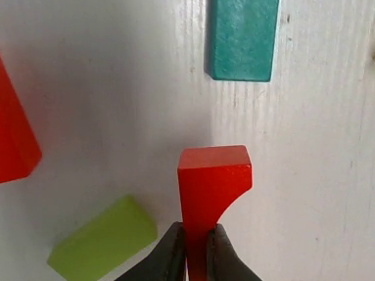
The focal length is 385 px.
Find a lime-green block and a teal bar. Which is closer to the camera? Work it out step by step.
Lime-green block: at (104, 243), depth: about 18.5 cm
Teal bar: at (244, 12), depth: about 15.0 cm
Compare the depths: 15.0 < 18.5
Closer: teal bar
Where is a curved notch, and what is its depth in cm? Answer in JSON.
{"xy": [212, 184], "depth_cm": 13.4}
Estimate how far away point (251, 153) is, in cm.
18.9
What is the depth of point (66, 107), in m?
0.167
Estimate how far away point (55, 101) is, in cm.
16.5
